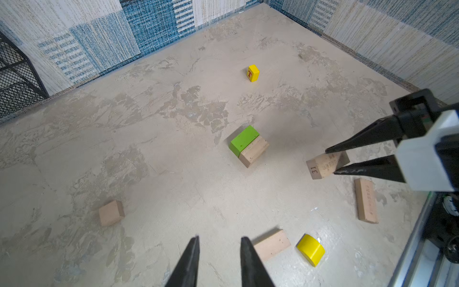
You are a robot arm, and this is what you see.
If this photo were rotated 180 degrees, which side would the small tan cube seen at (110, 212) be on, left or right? right
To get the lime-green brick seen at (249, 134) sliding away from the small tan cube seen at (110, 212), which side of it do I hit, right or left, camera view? left
